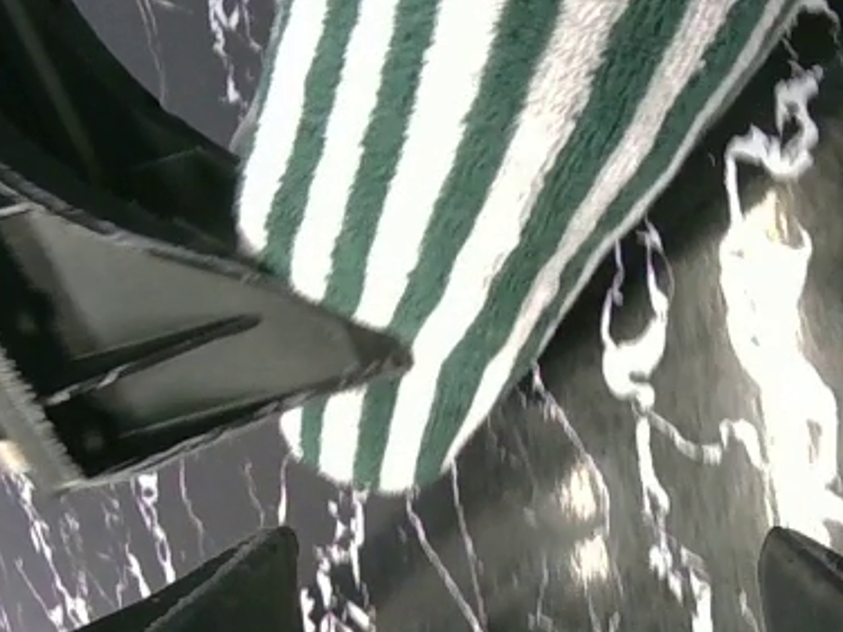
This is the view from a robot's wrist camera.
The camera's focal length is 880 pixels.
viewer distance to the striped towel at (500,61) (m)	0.15
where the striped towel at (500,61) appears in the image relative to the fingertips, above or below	above
